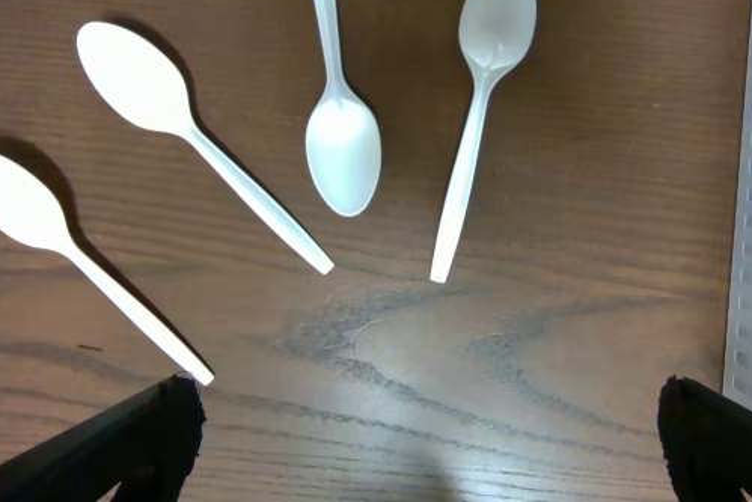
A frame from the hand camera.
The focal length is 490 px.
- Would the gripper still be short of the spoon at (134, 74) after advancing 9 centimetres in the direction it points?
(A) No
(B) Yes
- B
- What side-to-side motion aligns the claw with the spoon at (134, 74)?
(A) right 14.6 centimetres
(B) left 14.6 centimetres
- B
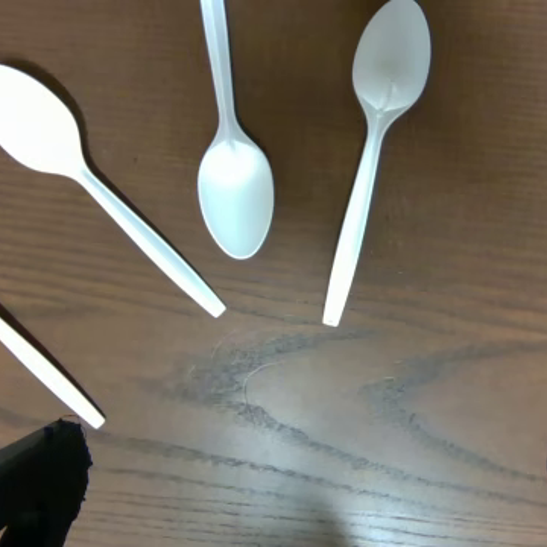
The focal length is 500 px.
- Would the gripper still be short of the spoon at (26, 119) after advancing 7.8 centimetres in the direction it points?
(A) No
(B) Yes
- B
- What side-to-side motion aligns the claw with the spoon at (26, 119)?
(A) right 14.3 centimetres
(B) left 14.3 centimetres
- B
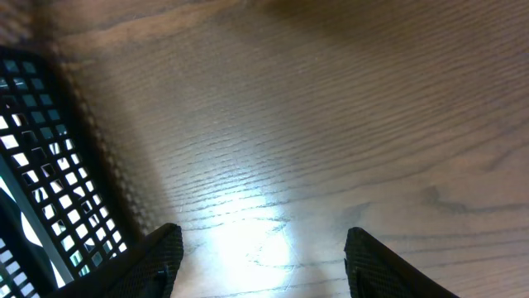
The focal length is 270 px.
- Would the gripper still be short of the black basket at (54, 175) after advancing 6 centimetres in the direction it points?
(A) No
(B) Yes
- B
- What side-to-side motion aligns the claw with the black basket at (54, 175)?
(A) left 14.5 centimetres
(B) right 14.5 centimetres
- A
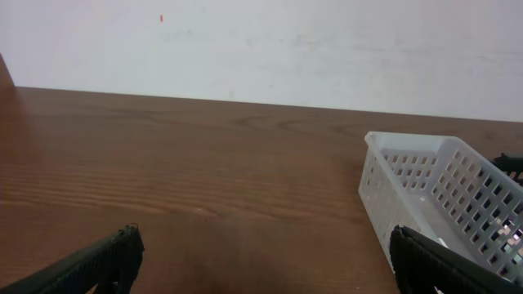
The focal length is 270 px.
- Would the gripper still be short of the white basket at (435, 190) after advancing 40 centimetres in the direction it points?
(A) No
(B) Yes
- A
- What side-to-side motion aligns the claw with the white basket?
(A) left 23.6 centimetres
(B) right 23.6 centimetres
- B
